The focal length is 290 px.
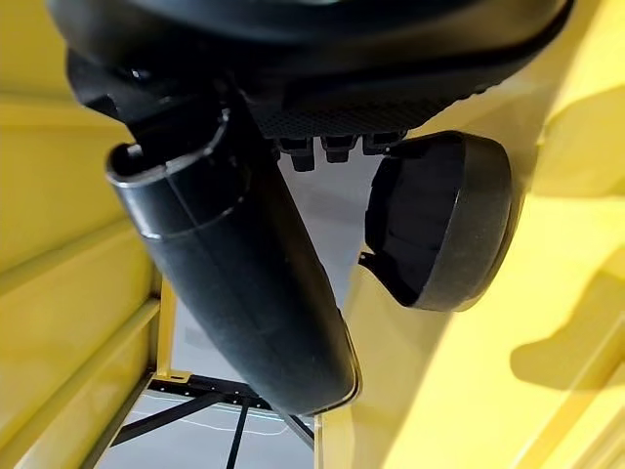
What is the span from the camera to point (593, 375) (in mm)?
134

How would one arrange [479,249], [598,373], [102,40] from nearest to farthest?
[102,40], [598,373], [479,249]

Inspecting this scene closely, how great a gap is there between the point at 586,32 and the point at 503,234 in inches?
4.92

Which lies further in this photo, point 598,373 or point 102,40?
point 598,373

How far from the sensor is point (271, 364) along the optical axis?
72 millimetres

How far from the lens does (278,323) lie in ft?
0.224

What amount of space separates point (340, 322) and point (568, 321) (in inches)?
5.68

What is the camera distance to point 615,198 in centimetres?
14.0

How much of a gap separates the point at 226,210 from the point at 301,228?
0.77 inches

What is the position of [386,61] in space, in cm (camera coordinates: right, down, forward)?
(1.2, -2.8, 4.7)

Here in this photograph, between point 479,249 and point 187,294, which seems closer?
point 187,294

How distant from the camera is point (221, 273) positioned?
61mm

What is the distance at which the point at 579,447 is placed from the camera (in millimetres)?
133

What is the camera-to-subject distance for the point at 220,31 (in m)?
0.041

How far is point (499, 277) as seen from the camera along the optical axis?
0.202 meters

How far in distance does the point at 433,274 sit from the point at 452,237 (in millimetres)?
28

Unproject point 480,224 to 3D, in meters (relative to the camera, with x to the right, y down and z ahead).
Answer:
(0.112, -0.011, 0.194)

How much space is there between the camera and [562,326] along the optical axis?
0.153 meters

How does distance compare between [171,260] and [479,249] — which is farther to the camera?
[479,249]

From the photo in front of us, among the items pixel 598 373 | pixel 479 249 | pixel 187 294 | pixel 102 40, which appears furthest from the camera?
pixel 479 249

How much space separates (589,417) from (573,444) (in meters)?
0.016

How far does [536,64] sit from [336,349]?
0.817ft

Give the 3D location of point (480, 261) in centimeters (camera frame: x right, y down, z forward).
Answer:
(11.4, 1.4, 19.8)
